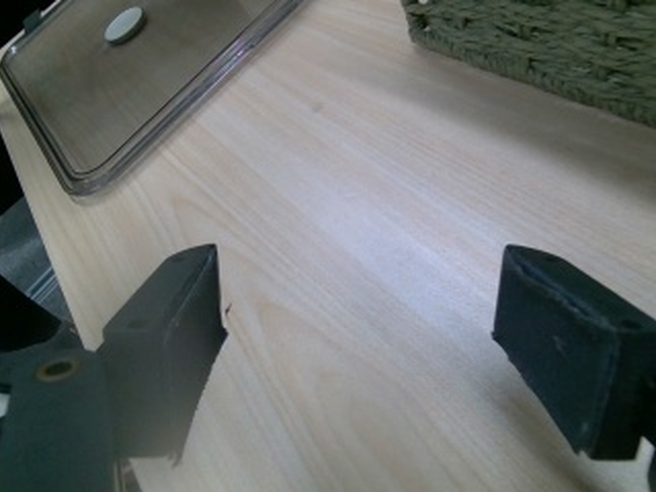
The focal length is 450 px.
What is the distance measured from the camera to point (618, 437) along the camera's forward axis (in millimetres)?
72

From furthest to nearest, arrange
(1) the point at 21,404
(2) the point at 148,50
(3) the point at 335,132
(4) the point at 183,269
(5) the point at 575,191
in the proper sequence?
(2) the point at 148,50, (3) the point at 335,132, (5) the point at 575,191, (4) the point at 183,269, (1) the point at 21,404

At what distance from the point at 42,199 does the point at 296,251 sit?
18.7 centimetres

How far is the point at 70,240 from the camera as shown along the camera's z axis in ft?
0.763

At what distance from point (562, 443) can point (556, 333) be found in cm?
5.1

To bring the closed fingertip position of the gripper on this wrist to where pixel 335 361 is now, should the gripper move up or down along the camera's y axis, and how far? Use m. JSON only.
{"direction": "down", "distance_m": 0.030}

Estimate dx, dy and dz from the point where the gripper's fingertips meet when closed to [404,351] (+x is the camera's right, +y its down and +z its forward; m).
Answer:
(0.017, 0.025, 0.026)

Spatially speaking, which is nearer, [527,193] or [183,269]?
[183,269]

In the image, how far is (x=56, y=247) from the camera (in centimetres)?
23.5

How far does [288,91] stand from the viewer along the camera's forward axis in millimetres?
224

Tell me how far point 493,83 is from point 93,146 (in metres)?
0.230

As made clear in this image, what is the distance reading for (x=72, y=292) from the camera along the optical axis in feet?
0.698

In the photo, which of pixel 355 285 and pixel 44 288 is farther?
pixel 44 288

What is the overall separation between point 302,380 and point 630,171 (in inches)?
4.81

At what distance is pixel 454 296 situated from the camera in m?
0.141

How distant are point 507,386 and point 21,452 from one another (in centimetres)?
11.3

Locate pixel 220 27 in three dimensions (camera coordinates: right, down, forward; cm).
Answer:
(-6.9, -13.9, 28.0)

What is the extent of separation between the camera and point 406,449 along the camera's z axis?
0.409ft

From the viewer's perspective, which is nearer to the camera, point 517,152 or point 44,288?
point 517,152

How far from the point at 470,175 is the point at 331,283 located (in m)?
0.063

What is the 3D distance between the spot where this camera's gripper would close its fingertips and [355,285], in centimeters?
4.4

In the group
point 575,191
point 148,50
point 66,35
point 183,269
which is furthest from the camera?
point 66,35

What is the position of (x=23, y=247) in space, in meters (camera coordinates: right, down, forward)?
(-1.034, 0.003, 1.476)

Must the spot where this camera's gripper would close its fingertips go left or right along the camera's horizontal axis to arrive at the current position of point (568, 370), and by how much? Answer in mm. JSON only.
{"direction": "right", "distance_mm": 35}

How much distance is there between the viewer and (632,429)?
0.072 m

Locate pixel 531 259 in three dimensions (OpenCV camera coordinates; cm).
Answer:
(4.2, 0.3, 9.1)

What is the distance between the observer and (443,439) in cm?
12.3
